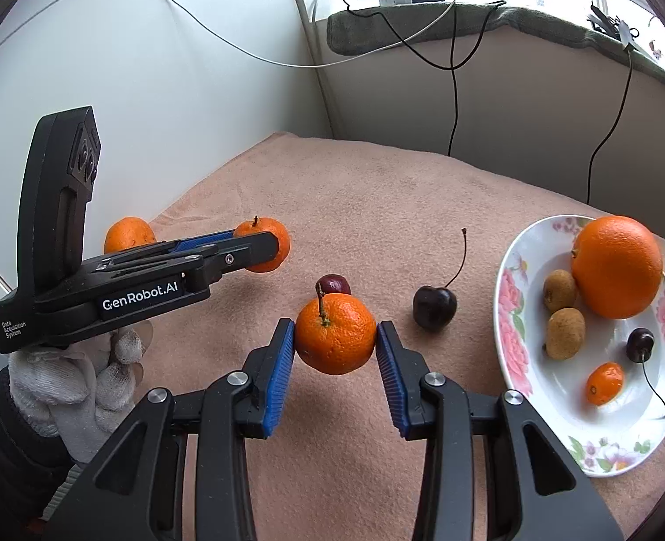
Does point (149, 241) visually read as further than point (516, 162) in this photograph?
No

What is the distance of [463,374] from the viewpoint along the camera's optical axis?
0.434 ft

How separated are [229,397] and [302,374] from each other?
90mm

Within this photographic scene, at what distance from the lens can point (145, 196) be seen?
29.2 centimetres

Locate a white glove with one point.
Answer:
(75,377)

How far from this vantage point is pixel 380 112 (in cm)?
41.5

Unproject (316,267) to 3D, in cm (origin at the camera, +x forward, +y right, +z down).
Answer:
(20.9, -1.2, -0.2)

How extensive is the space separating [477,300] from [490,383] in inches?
2.25

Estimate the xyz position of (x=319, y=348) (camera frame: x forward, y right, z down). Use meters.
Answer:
(0.107, -0.005, 0.032)

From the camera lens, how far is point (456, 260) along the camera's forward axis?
18.2 centimetres

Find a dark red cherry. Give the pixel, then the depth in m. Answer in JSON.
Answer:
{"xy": [334, 284], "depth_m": 0.174}

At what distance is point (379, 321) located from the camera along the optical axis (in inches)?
6.65

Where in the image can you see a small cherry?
(640,344)

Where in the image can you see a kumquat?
(604, 382)

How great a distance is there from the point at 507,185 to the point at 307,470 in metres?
0.29

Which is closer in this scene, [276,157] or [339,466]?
[339,466]

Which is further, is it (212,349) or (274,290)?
(274,290)

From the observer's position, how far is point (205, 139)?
33.0 centimetres

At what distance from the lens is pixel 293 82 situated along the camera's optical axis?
1.311ft

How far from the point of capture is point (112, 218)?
0.862 feet

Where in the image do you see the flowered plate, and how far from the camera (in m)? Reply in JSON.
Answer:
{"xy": [513, 333], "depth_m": 0.116}

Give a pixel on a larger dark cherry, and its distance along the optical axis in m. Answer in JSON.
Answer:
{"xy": [435, 308], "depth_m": 0.144}

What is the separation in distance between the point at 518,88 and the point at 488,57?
0.189ft
